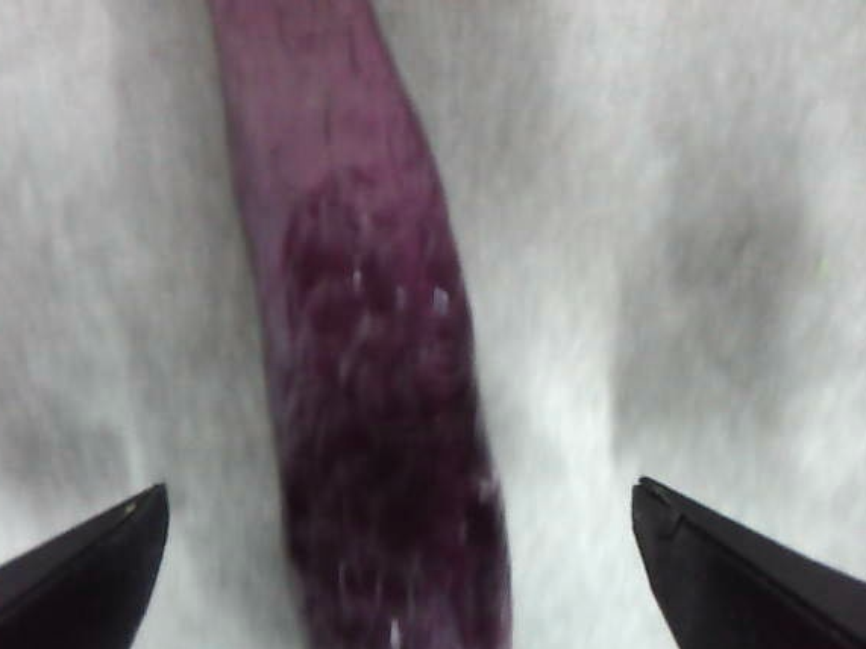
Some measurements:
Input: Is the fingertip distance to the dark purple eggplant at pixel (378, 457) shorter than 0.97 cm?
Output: nope
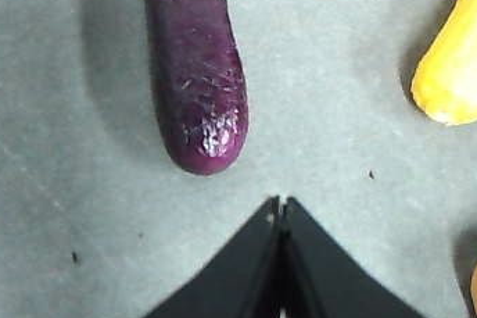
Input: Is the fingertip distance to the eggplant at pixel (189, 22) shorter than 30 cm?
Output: yep
